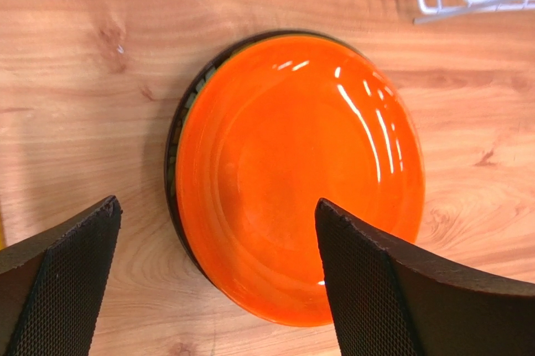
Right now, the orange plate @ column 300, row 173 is 78mm from the gripper tips.
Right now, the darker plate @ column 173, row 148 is 40mm from the gripper tips.
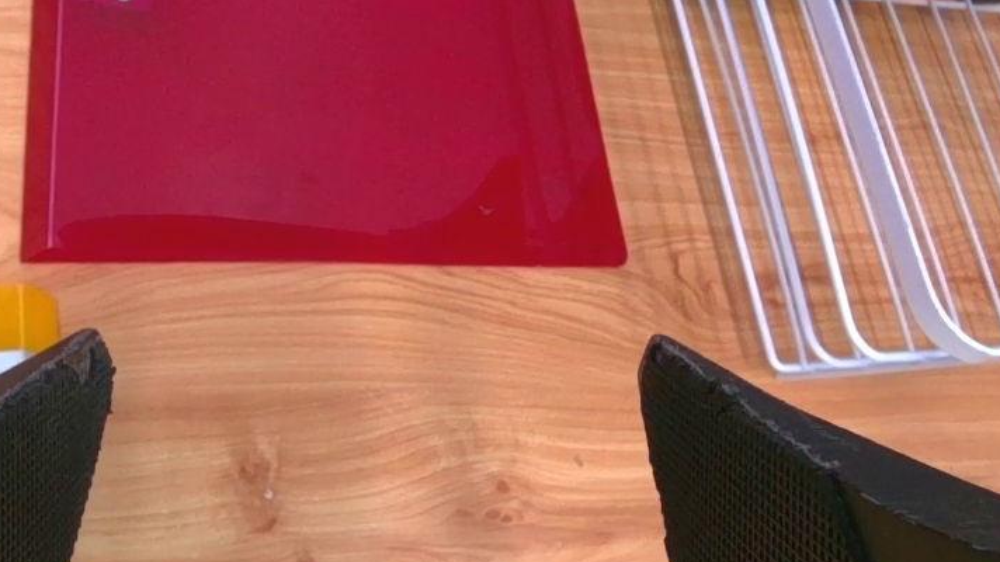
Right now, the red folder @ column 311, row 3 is 277mm from the gripper tips.
